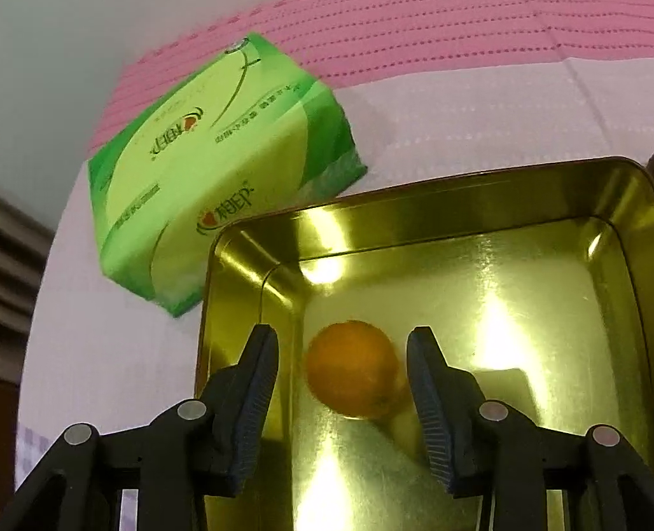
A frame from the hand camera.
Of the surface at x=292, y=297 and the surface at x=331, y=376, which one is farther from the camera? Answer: The surface at x=292, y=297.
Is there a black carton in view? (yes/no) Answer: No.
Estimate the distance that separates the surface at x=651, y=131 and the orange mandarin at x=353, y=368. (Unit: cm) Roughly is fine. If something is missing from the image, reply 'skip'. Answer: 20 cm.
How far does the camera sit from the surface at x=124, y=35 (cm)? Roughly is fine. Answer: 34 cm.
